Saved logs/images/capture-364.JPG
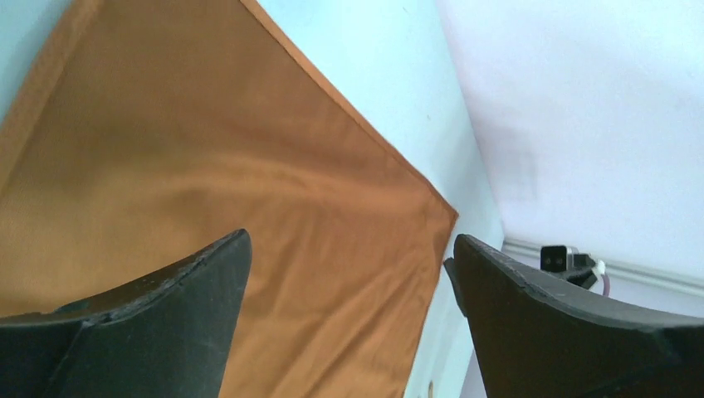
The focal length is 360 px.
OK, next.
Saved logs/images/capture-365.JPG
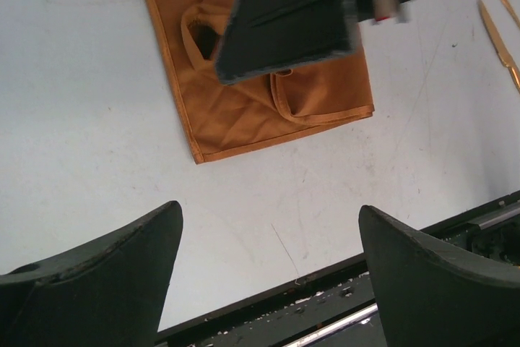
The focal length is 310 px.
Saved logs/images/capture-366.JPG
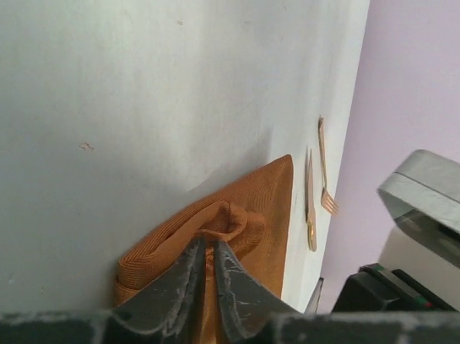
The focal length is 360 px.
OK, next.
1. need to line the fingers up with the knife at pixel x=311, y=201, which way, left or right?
Right.
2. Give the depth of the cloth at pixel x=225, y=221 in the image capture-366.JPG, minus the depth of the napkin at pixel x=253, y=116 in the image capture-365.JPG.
-15.6 centimeters.
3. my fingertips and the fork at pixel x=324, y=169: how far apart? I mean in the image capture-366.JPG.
Approx. 32.6 centimeters.
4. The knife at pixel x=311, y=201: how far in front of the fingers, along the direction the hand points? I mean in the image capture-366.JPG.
Approx. 17.2 centimeters.
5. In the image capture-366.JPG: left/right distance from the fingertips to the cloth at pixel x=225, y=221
Right 1.0 centimeters.
